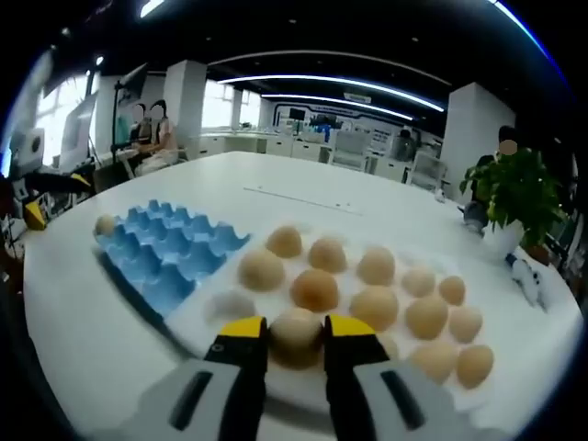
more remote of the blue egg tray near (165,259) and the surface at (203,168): The surface at (203,168).
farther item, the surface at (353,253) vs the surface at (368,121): The surface at (368,121).
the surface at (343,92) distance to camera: 5.016 metres.
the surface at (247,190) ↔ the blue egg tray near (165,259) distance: 0.330 metres.
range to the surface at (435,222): 0.453 metres.
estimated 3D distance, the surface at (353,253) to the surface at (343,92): 6.687 metres.
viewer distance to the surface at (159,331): 0.123 metres.
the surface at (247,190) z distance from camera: 0.467 metres.
